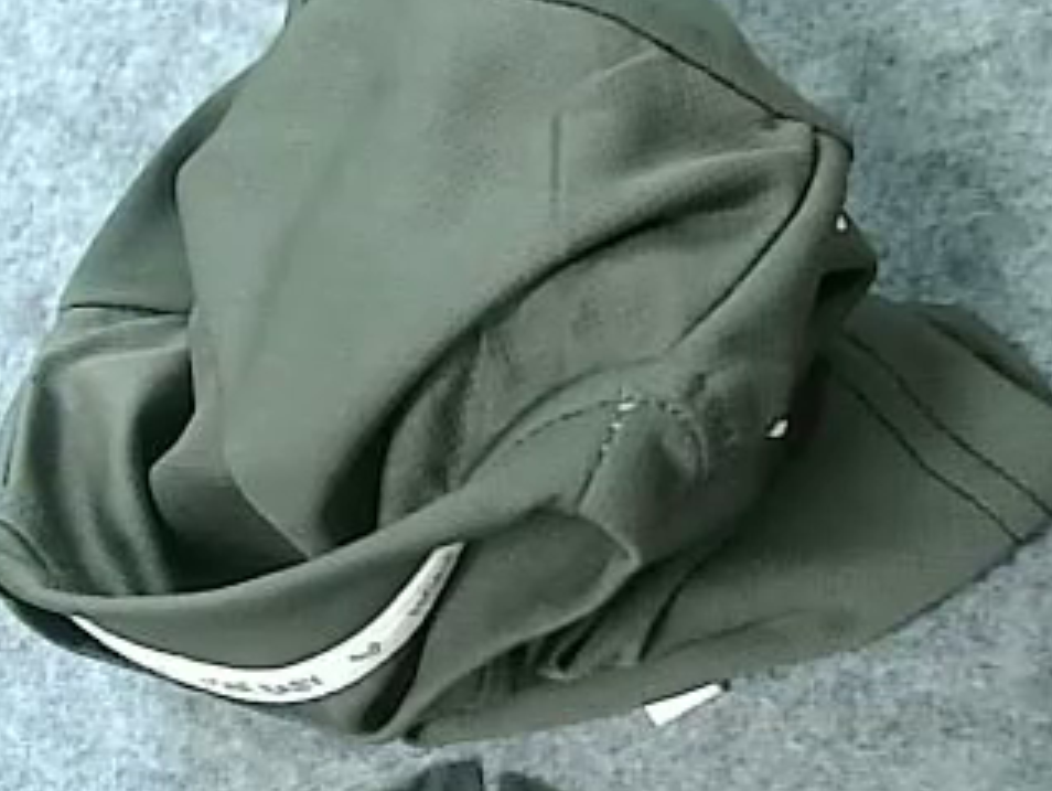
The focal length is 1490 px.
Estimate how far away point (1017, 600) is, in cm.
23.7
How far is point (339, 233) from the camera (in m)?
0.212
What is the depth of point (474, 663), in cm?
22.2
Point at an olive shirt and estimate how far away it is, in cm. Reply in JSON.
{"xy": [478, 316], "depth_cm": 19.8}
